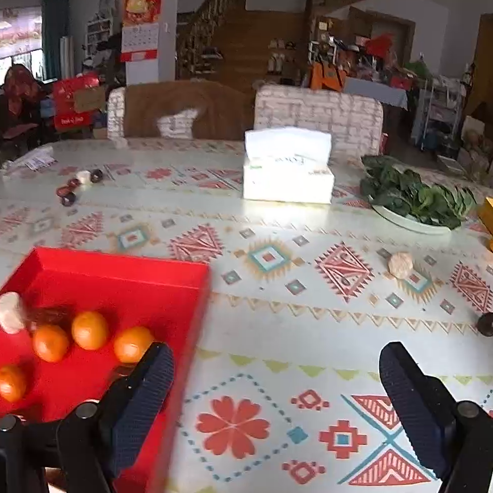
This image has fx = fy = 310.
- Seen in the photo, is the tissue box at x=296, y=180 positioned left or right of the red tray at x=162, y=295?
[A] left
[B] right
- B
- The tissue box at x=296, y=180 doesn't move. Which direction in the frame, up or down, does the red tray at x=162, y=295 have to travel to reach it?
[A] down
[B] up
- B
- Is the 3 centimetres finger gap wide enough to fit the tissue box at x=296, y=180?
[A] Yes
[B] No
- B
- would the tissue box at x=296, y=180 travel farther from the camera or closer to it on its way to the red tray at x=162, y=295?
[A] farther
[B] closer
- B
